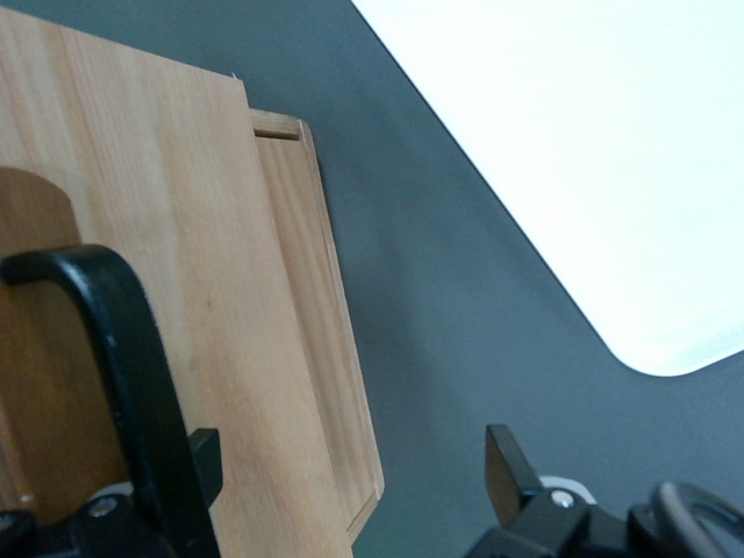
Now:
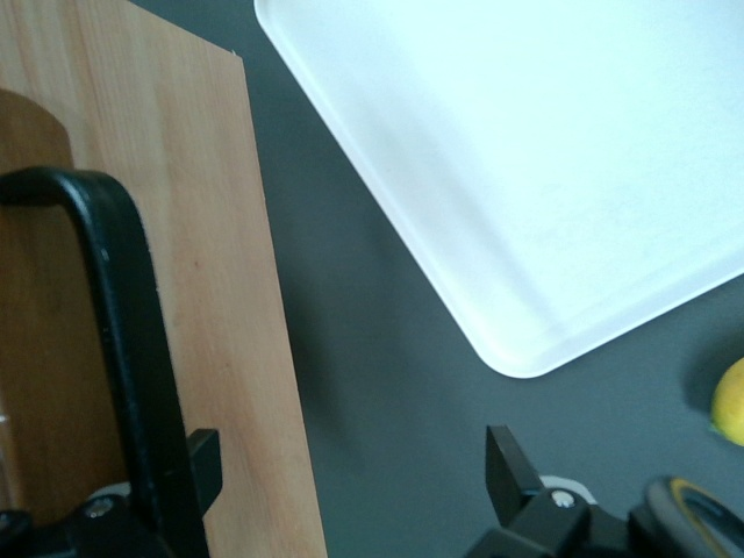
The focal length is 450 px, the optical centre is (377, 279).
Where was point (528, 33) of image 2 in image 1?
out of view
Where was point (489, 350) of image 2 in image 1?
[620, 344]
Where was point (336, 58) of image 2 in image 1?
[436, 23]
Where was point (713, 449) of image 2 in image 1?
out of view
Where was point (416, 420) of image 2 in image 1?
[528, 419]
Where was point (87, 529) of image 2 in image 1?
on the gripper
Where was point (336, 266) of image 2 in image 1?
[435, 257]
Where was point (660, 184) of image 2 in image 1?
out of view
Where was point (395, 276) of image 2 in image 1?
[506, 265]
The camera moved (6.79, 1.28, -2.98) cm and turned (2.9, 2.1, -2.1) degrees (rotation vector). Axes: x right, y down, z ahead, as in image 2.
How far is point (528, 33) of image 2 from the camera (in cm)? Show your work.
In image 1: out of view, so can't triangulate
Depth by eye ≈ 29.4 cm
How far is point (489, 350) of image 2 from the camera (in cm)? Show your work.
In image 1: (620, 344)
Lens distortion: small
Without the rotation = (620, 344) rotated by (-2.9, -2.1, 2.1) degrees = (598, 375)
Disparity in x = 598 - 489 = 109 px
Pixels from centre = 598 - 377 = 221 px
Depth = (focal length · move right - pixels from centre · move ahead) / disparity = (450 · 6.79 - 221 · (-2.98)) / 109 = (3055.5 - (-658.58)) / 109 = 3714.08 / 109 = 34.1 cm
